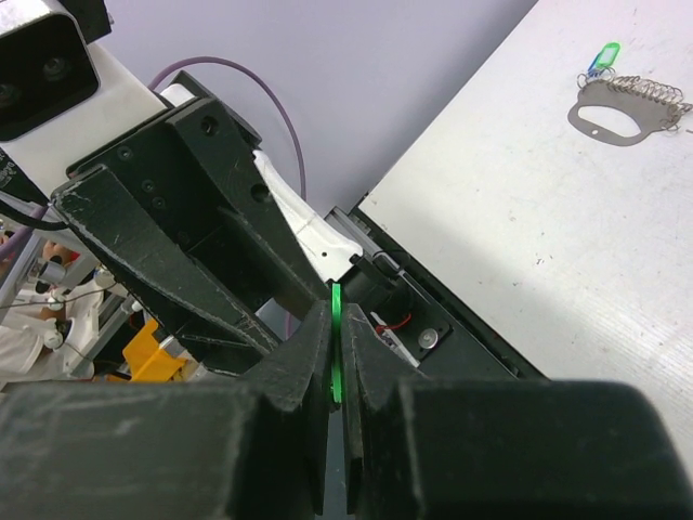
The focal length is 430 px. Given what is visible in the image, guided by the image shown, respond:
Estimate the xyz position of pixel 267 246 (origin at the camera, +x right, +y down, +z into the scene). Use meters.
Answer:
(-0.030, -0.005, 0.168)

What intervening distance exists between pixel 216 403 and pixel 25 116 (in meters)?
0.160

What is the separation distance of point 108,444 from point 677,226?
60.8 centimetres

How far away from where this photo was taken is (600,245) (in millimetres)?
529

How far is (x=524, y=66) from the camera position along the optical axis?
2.420 ft

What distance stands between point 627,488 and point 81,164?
0.585 ft

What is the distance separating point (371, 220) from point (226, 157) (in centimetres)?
64.7

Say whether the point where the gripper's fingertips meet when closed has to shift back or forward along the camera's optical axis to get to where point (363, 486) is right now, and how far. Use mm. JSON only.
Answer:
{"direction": "back", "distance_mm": 85}

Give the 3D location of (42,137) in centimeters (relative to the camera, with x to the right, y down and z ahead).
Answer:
(-10.8, -4.4, 15.1)

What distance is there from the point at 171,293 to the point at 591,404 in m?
0.145

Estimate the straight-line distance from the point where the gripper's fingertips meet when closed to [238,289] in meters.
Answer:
0.071

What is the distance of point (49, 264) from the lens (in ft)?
2.724

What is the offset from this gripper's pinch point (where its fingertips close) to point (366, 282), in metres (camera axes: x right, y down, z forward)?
(0.032, 0.012, 0.411)

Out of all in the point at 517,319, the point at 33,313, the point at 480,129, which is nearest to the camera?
the point at 517,319

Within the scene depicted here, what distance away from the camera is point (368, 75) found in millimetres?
756

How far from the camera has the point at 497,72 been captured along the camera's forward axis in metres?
0.773

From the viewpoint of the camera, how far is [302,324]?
12.0 cm

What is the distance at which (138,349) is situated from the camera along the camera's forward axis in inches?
39.01

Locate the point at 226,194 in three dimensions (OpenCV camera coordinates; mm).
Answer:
(-46, -25, 166)

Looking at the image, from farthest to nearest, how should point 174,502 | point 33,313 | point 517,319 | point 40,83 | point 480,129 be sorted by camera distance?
point 33,313 → point 480,129 → point 517,319 → point 40,83 → point 174,502

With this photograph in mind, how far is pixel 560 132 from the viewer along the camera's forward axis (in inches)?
25.00

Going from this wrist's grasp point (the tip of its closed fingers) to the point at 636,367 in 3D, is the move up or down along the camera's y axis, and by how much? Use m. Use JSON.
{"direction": "down", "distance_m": 0.098}

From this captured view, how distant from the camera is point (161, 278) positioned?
0.501 feet

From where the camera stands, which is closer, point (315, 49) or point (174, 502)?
point (174, 502)

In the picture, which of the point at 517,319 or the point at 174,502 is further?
the point at 517,319

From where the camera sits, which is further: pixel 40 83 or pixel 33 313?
pixel 33 313

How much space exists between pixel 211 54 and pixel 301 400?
666 millimetres
